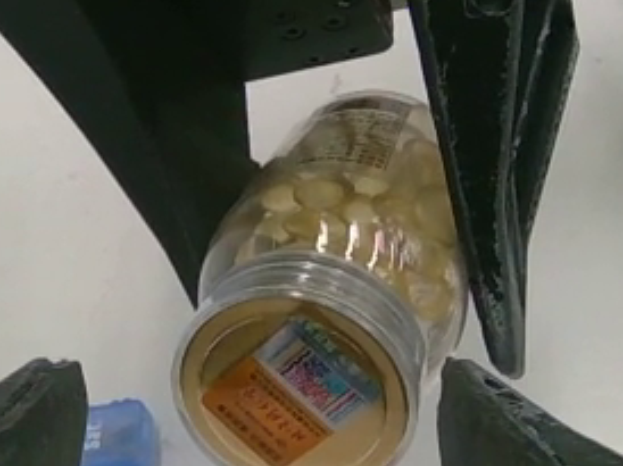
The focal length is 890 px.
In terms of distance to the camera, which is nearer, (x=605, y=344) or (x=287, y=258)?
(x=287, y=258)

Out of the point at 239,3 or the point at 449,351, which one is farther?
the point at 239,3

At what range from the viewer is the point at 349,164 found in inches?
6.82

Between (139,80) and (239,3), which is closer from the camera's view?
(139,80)

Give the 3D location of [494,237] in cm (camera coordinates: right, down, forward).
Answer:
(3.3, 0.1, 16.4)

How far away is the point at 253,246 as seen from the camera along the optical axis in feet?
0.507

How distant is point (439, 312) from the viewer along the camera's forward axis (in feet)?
0.510

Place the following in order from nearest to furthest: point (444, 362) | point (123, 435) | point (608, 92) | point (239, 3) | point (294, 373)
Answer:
point (294, 373) → point (444, 362) → point (239, 3) → point (123, 435) → point (608, 92)

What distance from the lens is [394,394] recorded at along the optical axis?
13.6 centimetres

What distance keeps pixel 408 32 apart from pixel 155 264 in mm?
181

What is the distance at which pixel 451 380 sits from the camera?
0.140 metres

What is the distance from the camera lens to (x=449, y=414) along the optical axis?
14.1 cm

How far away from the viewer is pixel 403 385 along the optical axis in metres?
0.136

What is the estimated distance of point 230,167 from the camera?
20.0cm

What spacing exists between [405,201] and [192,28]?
0.065 metres

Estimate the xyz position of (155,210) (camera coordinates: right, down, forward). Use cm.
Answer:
(-3.1, -0.4, 17.7)

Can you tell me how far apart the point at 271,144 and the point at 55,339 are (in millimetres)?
142

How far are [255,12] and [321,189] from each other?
51mm

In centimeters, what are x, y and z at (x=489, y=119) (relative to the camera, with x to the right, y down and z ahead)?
(3.0, -1.9, 15.5)

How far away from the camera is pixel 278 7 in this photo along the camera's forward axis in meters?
0.193

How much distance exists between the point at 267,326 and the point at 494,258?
51mm

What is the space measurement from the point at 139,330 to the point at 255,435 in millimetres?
261

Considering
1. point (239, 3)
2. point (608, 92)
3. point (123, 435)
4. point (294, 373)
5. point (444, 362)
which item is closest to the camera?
point (294, 373)
